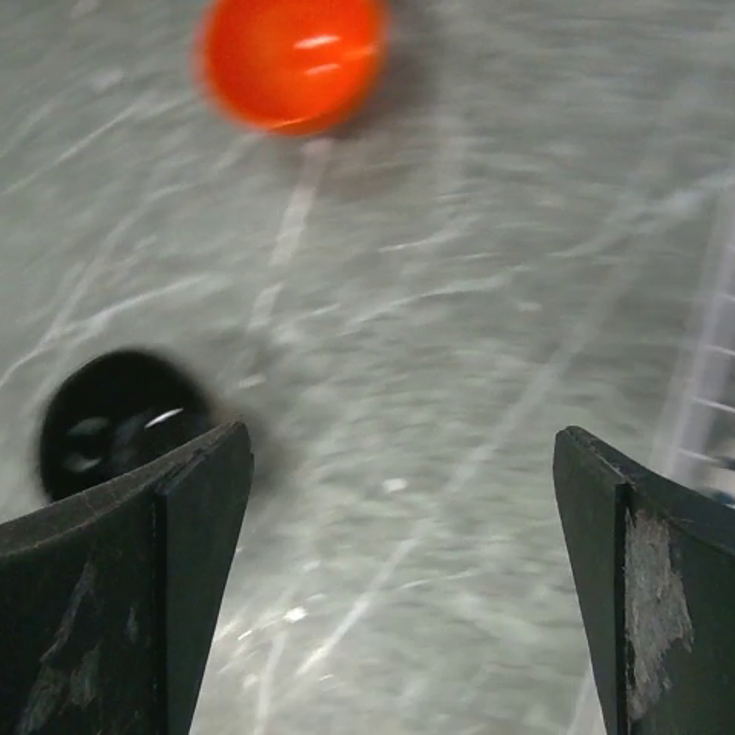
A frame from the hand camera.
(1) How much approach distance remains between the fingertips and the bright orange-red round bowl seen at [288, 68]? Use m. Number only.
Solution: 0.312
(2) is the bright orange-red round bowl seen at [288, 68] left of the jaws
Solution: Yes.
